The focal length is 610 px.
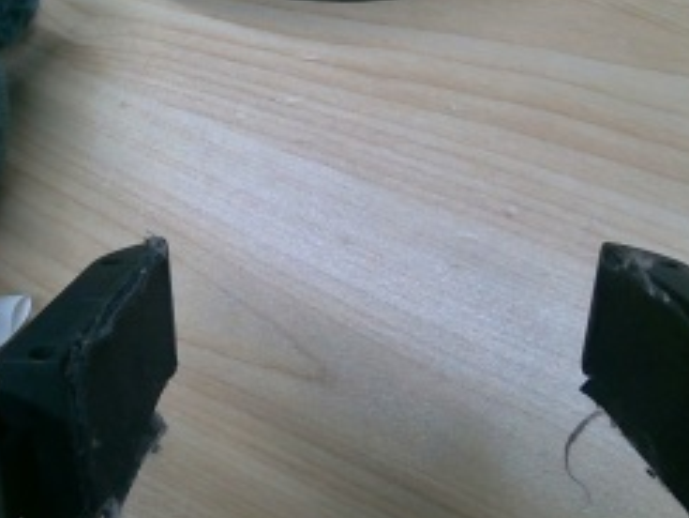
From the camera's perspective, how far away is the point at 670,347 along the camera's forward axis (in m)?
0.078

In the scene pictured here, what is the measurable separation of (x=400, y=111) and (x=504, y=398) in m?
0.079

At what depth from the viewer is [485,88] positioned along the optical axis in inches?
6.61

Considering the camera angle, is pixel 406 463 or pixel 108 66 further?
pixel 108 66

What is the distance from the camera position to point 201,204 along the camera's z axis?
15.0 centimetres

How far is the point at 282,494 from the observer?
123 mm

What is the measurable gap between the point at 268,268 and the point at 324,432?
0.130 feet

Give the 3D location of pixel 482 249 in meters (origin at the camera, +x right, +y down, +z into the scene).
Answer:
(0.033, -0.002, 0.147)

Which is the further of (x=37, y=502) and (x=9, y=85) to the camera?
(x=9, y=85)

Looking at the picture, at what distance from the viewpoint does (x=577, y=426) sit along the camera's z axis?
130 mm

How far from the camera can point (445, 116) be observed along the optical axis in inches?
6.44

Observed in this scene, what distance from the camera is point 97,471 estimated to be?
6.9 centimetres

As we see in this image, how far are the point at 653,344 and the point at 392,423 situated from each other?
62 mm

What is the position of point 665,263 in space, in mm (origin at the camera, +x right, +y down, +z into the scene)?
(44, 1, 85)

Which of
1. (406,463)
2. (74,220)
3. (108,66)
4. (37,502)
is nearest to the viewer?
(37,502)

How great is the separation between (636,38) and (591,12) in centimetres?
1.5

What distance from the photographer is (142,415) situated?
83 mm

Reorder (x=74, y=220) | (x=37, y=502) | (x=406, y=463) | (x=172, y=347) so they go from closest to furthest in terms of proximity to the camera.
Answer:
(x=37, y=502)
(x=172, y=347)
(x=406, y=463)
(x=74, y=220)

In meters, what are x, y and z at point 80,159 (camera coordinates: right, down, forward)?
(-0.068, -0.026, 0.155)

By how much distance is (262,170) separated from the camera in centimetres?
15.5

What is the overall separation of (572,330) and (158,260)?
0.310 ft

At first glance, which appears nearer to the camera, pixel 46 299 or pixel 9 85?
pixel 46 299

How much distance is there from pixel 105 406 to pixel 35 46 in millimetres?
139
